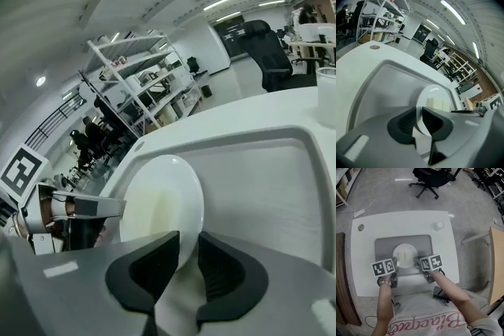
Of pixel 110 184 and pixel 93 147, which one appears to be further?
pixel 93 147

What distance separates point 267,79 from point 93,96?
21.293ft

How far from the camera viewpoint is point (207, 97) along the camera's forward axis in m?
2.17

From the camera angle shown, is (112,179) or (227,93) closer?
(112,179)

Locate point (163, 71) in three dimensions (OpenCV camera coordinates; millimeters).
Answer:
(-122, -1475, 1587)

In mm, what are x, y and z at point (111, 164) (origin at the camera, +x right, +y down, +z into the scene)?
(-1027, -57, 2142)

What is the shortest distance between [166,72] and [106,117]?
1.12 meters

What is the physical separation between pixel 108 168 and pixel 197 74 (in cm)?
430.1

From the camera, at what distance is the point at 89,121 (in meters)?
2.08

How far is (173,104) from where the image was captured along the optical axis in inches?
62.79

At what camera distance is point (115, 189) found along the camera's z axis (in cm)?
31.3

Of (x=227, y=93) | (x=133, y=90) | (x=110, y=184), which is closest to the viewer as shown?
(x=110, y=184)

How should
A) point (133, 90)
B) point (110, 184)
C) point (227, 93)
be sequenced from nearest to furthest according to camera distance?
point (110, 184) < point (133, 90) < point (227, 93)

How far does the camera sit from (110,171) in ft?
6.39

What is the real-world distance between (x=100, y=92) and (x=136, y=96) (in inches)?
22.79

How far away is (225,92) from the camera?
183.5 cm

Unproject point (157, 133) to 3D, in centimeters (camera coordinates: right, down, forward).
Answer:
(-3.3, -10.5, 35.8)

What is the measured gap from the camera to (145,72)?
1374 mm

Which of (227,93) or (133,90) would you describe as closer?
(133,90)

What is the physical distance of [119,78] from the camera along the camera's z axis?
3.295ft

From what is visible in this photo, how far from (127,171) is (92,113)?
21.971ft

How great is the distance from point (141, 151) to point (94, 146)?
2086 millimetres

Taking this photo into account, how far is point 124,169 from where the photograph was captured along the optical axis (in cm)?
33.9
